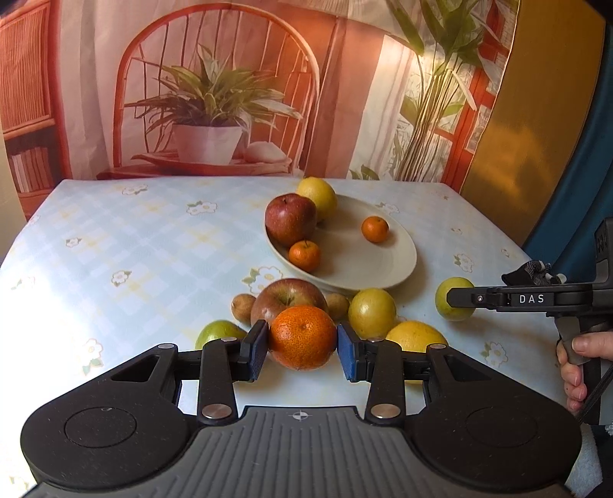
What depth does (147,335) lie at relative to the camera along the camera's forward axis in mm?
227

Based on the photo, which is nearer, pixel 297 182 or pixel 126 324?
pixel 126 324

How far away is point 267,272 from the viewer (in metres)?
0.316

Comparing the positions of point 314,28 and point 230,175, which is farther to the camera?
point 230,175

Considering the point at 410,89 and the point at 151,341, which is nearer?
the point at 151,341

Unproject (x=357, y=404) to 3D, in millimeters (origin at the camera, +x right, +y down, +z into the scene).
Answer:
(47, 120, 214)

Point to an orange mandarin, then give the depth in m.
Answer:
(303, 338), 0.139 m

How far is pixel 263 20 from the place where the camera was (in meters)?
0.376

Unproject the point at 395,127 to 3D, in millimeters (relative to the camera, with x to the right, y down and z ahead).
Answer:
(223, -310, 601)

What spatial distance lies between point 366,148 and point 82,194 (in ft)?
1.973

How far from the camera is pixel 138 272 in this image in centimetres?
28.0

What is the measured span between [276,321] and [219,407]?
0.087 metres

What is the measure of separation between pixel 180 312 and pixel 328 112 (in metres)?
0.491

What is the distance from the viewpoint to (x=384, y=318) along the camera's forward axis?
24.4cm

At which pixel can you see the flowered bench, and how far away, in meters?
(134,245), 0.309 meters

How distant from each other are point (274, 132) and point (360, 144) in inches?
8.08

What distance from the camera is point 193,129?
19.50 inches

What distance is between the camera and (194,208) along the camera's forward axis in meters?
0.387

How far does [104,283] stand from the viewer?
10.12 inches
